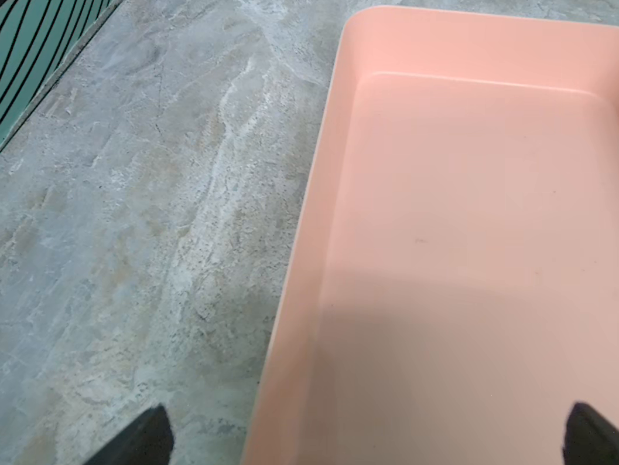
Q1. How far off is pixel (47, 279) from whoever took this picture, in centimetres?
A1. Depth: 21.1 centimetres.

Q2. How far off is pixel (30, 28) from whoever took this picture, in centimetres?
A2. Depth: 32.9 centimetres.

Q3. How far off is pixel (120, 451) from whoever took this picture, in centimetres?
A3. Depth: 8.8 centimetres.

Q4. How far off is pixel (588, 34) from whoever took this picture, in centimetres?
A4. Depth: 20.6 centimetres.

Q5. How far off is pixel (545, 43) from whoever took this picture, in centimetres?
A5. Depth: 21.4 centimetres.

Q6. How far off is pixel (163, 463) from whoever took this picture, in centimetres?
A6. Depth: 10.2 centimetres.

